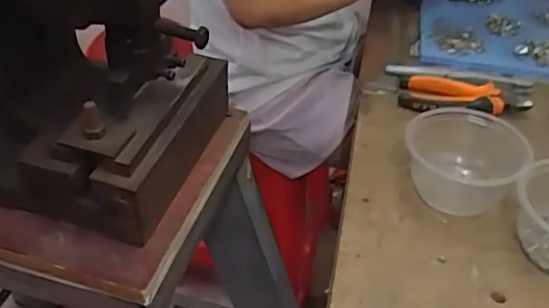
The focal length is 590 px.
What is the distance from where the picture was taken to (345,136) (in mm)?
935

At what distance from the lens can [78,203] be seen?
559mm

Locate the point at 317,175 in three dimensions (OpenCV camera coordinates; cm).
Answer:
(9.0, 4.6, 122.7)

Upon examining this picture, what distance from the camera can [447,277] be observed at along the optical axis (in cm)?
51.2

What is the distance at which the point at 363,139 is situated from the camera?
2.149 feet

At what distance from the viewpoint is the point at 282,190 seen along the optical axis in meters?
1.182

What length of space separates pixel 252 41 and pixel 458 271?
20.78 inches

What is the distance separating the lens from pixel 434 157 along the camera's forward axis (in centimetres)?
60.6

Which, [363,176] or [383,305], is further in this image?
[363,176]

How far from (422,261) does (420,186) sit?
3.51 inches

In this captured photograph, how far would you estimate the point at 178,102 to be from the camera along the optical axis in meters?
0.613

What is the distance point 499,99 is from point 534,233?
201mm

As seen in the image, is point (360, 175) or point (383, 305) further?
point (360, 175)

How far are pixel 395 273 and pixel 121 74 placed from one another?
0.315 meters

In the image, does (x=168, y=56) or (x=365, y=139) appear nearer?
(x=168, y=56)

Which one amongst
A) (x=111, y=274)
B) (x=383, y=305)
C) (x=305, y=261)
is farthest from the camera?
(x=305, y=261)

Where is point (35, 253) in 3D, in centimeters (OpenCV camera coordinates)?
(-22.8, 9.5, 55.6)

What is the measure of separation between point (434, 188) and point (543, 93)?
0.793 ft

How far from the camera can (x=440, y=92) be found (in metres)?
0.704

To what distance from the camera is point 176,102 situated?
2.001ft

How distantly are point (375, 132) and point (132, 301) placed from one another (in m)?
0.315

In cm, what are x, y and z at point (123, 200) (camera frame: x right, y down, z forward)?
(-13.6, 4.2, 52.7)

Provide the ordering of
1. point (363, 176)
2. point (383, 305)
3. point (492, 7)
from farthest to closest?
point (492, 7)
point (363, 176)
point (383, 305)
